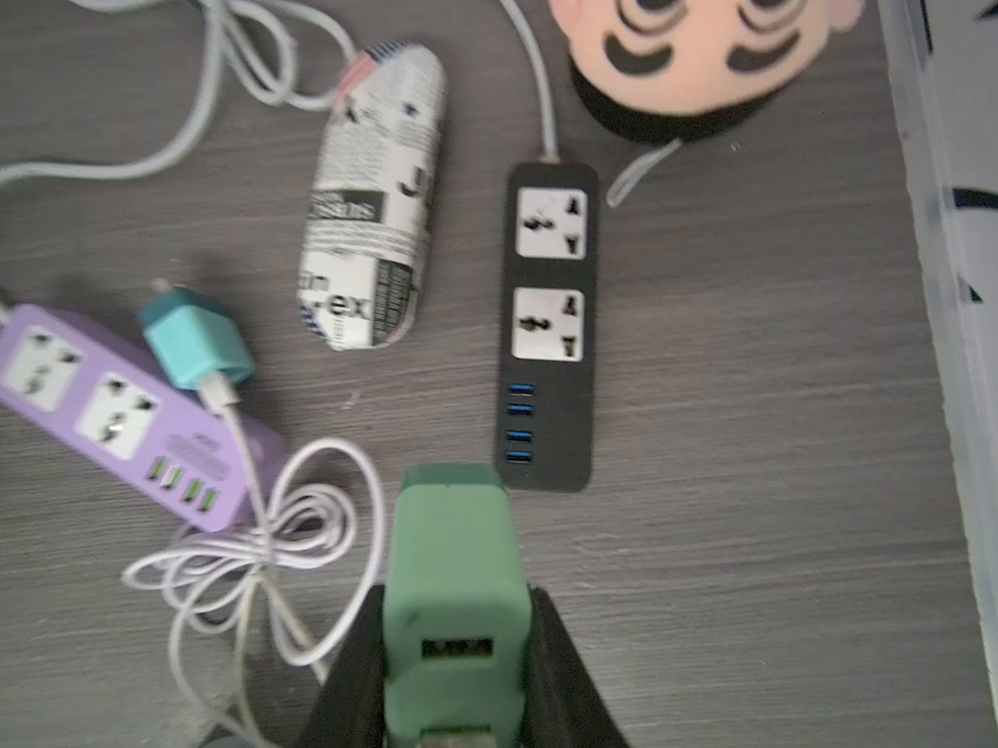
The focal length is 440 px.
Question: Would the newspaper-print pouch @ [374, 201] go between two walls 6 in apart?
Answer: yes

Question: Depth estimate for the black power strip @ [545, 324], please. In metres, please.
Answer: 0.225 m

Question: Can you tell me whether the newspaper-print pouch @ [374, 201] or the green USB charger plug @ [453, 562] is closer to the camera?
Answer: the green USB charger plug

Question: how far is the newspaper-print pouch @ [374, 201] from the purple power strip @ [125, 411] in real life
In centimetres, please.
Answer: 16.6 cm

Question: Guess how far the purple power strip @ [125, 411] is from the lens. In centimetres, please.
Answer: 23.2 cm

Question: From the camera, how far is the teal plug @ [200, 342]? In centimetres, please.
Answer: 22.2 cm

